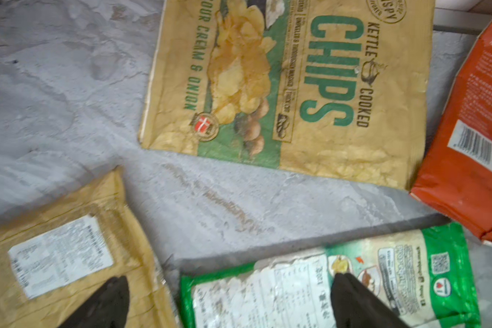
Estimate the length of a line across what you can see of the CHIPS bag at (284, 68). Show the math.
Actual size ≈ 29.2 cm
Opposite edges: (156, 49), (425, 90)
Size in pixels = √((425 - 156)² + (90 - 49)²) = 272 px
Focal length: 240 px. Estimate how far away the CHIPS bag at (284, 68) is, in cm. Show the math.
Depth = focal length · actual size / size in pixels = 240 · 29.2 / 272 = 25.8 cm
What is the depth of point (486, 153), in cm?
24.5
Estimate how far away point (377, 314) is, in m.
0.07
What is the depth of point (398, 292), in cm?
24.9
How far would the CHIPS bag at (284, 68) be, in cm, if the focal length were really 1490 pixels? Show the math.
Depth = focal length · actual size / size in pixels = 1490 · 29.2 / 272 = 160.0 cm
